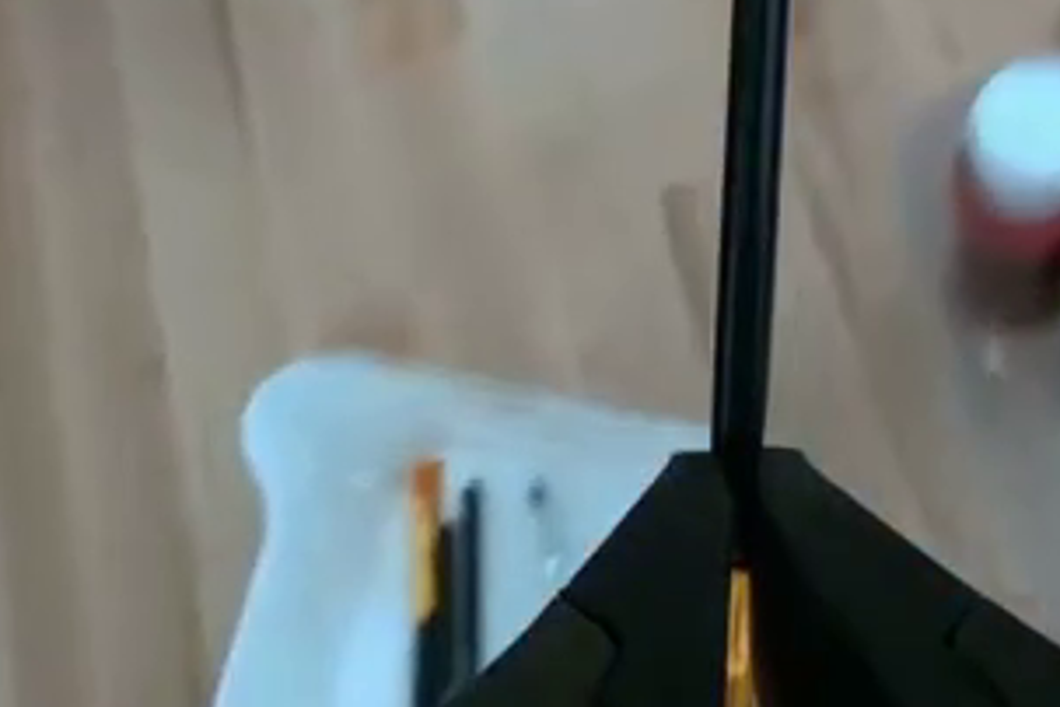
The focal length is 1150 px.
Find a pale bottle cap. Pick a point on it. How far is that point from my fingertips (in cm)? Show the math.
Where the fingertips would meet: at (759, 514), depth ≈ 10.9 cm
Pale bottle cap: at (1040, 120), depth ≈ 23.5 cm
Ahead = object depth - fingertip depth = 23.5 - 10.9 = 12.6 cm
Right of the fingertips ≈ 7.0 cm
Down from the fingertips ≈ -5.9 cm
Straight-line distance = sqrt(ahead^2 + right^2 + down^2) = sqrt(12.6^2 + 7.0^2 + (-5.9)^2) = 15.6 cm
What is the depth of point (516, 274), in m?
0.368
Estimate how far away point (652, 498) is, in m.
0.095
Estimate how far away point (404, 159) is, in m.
0.389
